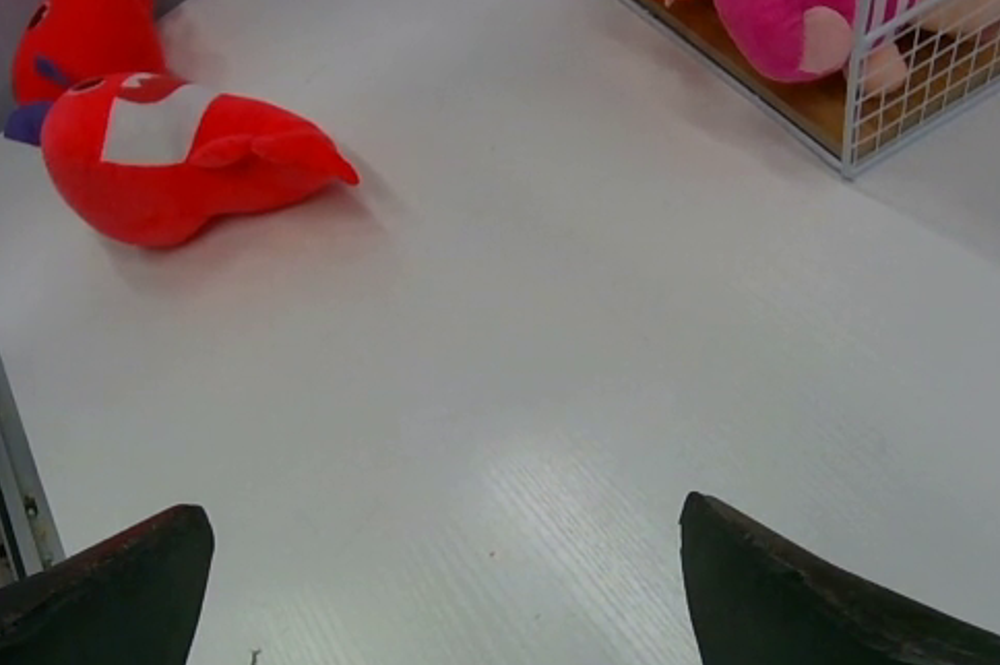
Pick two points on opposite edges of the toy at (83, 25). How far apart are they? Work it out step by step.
Actual size ≈ 10.3 cm
Opposite edges: (19, 42), (153, 7)
Apparent size = sqrt((153 - 19)^2 + (42 - 7)^2) = 138 px
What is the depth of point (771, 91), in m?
0.44
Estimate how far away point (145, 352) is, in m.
0.51
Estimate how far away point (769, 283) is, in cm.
39.2
